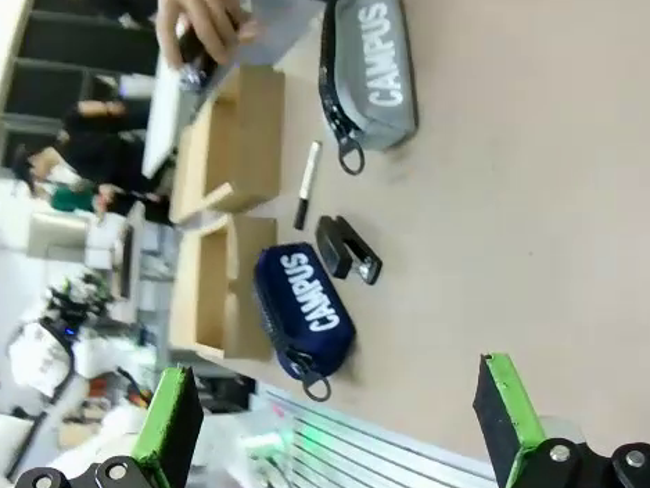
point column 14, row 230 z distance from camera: 551.9 cm
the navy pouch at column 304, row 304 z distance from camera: 65.3 cm
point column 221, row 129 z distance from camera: 102.5 cm
